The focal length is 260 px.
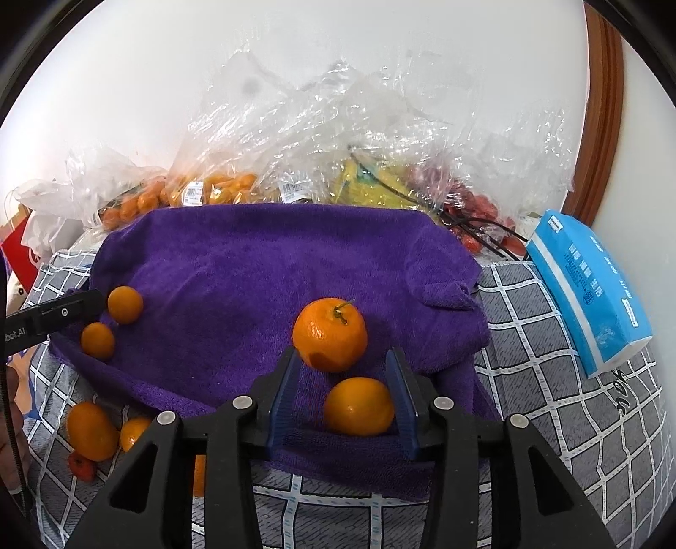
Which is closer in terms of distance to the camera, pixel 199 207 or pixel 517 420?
pixel 517 420

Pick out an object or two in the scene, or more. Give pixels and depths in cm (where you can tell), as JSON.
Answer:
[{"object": "stemmed mandarin", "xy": [330, 335], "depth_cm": 13.5}, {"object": "blue tissue pack", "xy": [587, 292]}, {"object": "white wall", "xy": [169, 63]}, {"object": "round orange fruit", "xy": [358, 406], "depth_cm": 10.5}, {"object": "grey checked cloth", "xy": [549, 380], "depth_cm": 13.4}]

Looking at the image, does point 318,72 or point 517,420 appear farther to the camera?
point 318,72

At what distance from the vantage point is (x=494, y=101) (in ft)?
0.883

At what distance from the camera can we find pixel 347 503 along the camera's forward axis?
0.322 feet

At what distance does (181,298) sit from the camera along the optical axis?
0.195 m

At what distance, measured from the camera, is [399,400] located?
0.087m

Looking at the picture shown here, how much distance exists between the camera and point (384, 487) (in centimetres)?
9.8

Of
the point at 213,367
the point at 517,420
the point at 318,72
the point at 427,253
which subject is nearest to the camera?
the point at 517,420

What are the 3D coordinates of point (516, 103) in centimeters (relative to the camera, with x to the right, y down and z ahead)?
(27.2, -28.8, 26.1)

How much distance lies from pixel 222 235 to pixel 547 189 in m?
0.471

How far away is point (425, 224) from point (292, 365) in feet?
0.566

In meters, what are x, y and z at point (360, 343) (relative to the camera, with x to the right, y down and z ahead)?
(0.010, 0.031, 0.139)

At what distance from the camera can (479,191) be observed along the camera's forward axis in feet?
0.860

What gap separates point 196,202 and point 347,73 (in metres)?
0.276

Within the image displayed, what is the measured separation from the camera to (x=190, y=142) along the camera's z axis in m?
0.289

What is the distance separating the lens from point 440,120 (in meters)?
0.199

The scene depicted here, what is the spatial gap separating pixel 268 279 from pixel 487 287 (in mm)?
193
